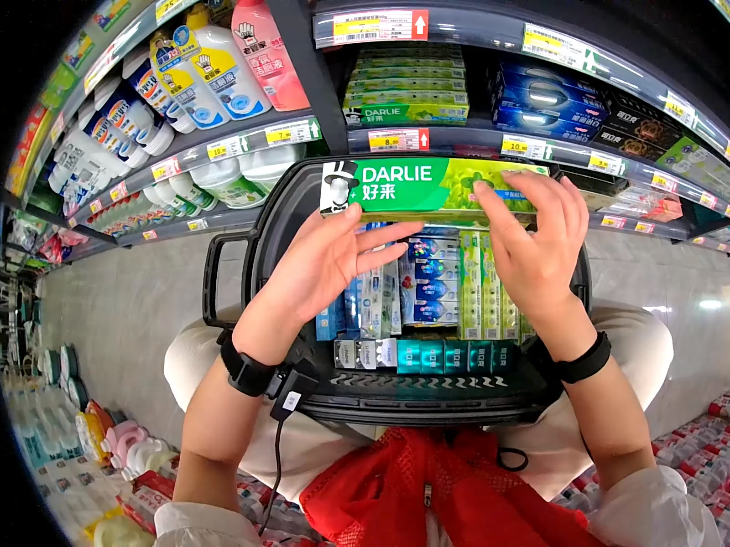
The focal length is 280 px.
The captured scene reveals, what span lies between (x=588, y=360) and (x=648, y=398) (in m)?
0.140

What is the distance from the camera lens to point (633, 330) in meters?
0.207

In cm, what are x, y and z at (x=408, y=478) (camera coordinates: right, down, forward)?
(3.6, 22.2, 24.3)

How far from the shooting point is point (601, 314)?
0.293 m

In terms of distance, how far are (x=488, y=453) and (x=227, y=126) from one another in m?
0.667

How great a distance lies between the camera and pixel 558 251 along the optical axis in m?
0.165

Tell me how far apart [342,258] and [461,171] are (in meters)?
0.126

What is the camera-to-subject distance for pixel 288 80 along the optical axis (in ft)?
1.050

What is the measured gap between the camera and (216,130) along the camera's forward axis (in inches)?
16.60

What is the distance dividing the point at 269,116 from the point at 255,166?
145mm

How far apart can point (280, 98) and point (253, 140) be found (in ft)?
0.601

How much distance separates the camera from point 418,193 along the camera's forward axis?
202 millimetres

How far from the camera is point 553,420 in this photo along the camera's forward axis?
0.850 ft

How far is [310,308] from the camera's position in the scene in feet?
0.793

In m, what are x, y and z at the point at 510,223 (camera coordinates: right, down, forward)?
(0.100, -0.037, 0.176)

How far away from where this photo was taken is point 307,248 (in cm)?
20.8

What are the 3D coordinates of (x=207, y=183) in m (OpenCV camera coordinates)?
(-0.395, -0.221, 0.585)

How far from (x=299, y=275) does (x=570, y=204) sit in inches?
8.25
